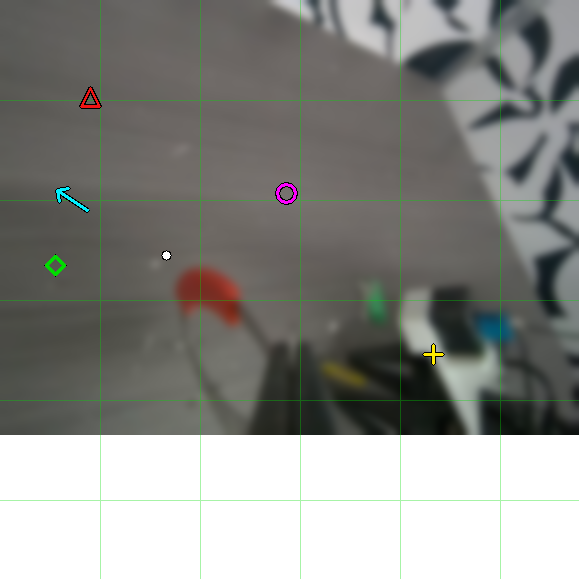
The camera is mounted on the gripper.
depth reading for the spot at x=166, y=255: 286 mm
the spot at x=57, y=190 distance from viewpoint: 258 mm
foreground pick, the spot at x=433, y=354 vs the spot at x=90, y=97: The spot at x=433, y=354
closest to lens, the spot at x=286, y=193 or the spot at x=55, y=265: The spot at x=55, y=265
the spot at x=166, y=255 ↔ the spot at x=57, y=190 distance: 100 mm
